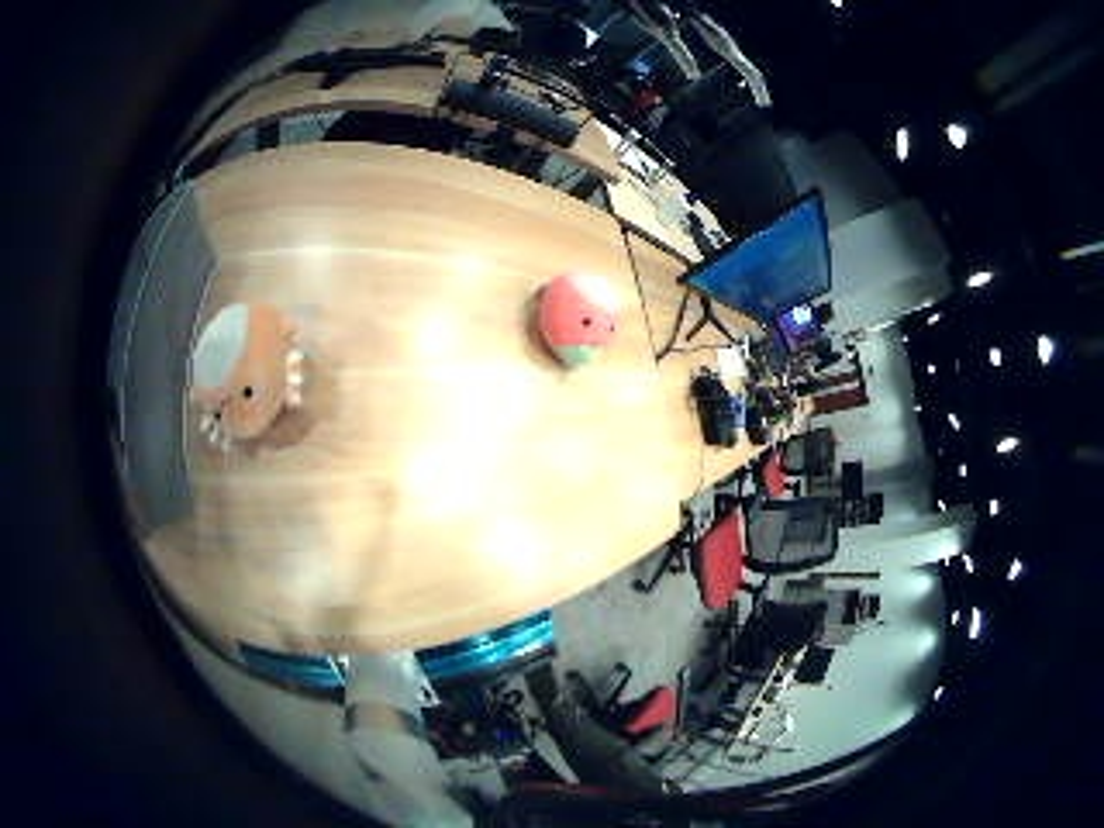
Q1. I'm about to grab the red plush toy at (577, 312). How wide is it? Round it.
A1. About 0.10 m

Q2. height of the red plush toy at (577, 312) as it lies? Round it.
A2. About 0.10 m

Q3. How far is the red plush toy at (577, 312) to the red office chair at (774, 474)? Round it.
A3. About 2.18 m

